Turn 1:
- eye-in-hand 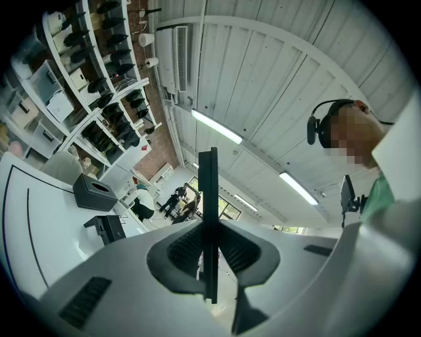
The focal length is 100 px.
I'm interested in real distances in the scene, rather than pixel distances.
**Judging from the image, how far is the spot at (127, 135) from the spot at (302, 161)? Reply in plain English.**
About 3.52 meters, straight-line.

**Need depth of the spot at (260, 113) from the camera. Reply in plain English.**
Depth: 1.55 meters.

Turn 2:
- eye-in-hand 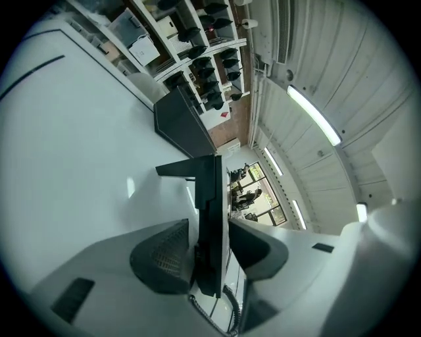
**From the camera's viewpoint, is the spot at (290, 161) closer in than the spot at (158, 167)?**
no

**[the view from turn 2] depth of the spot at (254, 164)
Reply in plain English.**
That's 5.37 meters.

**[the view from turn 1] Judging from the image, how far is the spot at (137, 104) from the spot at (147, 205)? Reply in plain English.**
Approximately 2.05 meters.

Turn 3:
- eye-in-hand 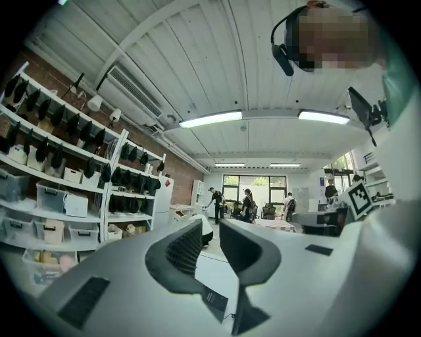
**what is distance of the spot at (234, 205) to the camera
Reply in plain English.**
That's 5.16 meters.

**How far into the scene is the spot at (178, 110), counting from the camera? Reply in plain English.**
2.11 meters, roughly.

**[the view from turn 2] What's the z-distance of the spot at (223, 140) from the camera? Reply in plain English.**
Maybe 4.64 meters.

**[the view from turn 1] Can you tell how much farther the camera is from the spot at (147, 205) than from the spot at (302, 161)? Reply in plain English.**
About 0.33 meters further away.

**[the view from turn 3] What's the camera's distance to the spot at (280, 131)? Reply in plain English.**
About 2.28 meters.

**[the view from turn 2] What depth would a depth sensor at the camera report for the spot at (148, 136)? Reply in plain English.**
About 0.17 meters.

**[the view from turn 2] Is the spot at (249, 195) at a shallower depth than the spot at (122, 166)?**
no

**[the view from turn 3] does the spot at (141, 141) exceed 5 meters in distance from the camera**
no

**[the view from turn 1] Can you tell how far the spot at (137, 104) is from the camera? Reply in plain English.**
1.32 meters.

